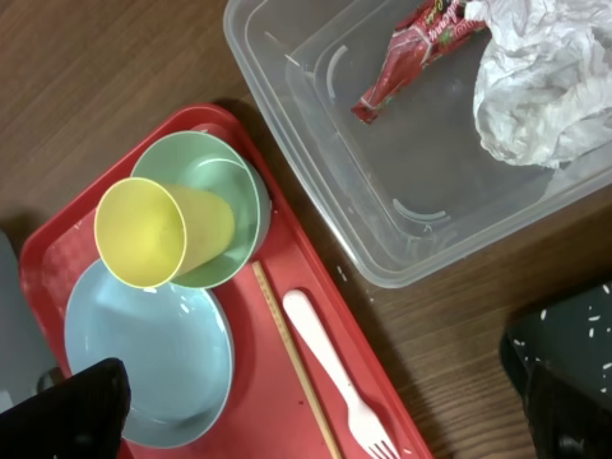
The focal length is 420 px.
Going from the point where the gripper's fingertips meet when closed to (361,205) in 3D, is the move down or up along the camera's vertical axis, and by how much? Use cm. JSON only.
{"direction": "up", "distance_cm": 5.2}

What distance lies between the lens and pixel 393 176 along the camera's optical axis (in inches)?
12.00

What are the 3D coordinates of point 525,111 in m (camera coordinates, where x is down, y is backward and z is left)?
(-0.074, -0.252, -0.138)

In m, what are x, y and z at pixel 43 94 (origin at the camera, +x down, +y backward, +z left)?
(-0.135, -0.425, 0.263)

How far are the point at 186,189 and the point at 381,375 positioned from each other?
202 mm

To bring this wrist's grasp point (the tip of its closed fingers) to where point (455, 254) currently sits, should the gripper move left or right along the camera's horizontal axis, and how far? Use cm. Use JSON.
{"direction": "right", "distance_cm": 7.0}

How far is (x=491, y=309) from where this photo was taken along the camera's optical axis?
0.963 ft

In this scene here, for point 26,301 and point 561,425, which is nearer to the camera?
point 561,425

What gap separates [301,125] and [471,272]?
16.2cm

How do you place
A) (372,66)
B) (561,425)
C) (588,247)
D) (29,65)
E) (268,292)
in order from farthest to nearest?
(29,65) → (268,292) → (372,66) → (588,247) → (561,425)

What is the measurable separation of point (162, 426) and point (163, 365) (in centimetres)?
5.9

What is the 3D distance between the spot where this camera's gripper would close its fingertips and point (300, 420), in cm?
28.7

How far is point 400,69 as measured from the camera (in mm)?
283

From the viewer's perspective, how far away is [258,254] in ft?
1.149

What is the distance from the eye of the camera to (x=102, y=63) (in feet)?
1.299

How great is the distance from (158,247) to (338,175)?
5.98 inches

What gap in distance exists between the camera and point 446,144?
0.290 metres

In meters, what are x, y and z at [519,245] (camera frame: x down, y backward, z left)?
(0.011, -0.283, -0.150)

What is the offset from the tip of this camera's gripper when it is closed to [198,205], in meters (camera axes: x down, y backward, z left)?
(-0.051, -0.205, 0.081)

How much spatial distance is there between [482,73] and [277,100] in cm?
13.4

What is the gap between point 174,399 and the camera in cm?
39.5

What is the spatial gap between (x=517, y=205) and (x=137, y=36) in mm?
352

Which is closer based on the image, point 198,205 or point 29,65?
point 198,205

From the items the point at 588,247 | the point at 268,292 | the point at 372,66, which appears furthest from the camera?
the point at 268,292

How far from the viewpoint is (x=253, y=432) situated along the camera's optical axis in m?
0.370

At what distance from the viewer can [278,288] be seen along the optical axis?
34.6cm

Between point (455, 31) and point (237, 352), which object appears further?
point (237, 352)
